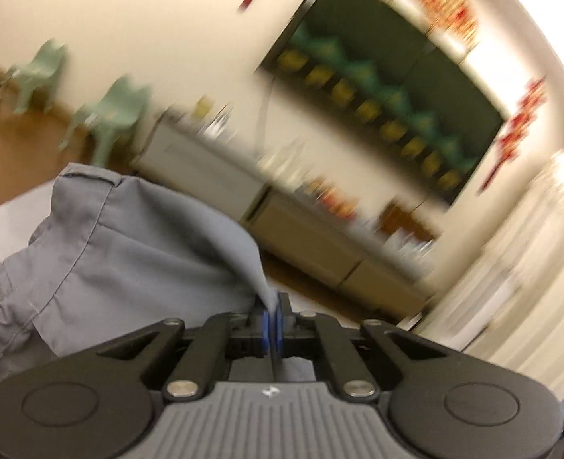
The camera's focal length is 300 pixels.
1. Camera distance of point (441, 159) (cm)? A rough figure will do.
Maybe 151 cm.
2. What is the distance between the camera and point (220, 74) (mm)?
1460 mm or so.
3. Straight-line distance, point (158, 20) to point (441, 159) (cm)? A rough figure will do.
That's roughly 185 cm.
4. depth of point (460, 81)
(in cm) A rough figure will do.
Around 133 cm.
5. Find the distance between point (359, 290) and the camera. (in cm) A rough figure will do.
About 152 cm.
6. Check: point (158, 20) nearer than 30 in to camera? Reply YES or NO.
NO.
